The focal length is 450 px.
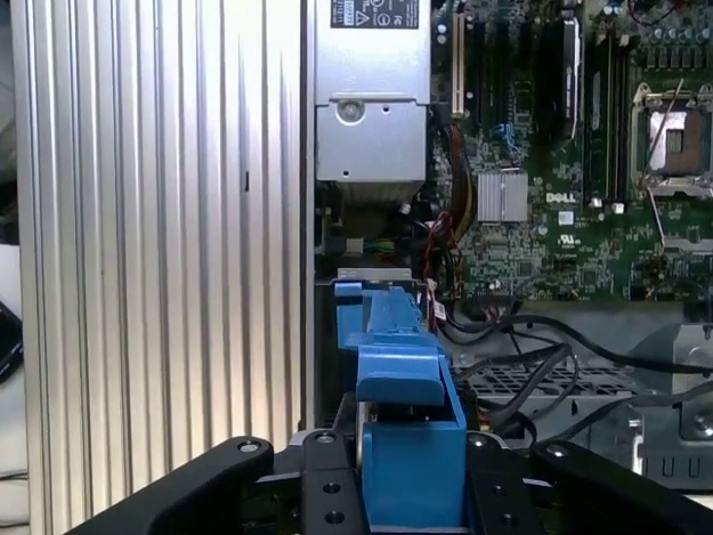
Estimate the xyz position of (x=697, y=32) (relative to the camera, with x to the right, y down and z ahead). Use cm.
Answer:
(30.1, -20.7, 39.9)

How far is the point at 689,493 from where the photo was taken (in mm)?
327

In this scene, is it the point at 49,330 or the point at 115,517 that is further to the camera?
the point at 49,330

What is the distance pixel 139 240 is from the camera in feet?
1.405

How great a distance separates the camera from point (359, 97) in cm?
25.6

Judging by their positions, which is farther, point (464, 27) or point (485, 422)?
point (464, 27)

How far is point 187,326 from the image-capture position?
1.408 ft

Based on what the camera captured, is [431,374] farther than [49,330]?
No

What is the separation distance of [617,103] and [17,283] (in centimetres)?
64.1

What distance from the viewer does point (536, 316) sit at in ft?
1.345

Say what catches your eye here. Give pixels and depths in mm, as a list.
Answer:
- power-supply box (367,97): 256 mm

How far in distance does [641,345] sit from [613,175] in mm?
144

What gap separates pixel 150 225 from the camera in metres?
0.424

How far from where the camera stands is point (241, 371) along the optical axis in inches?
16.88

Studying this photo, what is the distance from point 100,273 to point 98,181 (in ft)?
0.285

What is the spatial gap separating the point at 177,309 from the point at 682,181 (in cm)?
47.5

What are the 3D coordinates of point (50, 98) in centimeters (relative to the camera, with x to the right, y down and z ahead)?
(-28.8, -15.9, 42.2)

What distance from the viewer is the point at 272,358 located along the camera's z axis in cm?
42.9
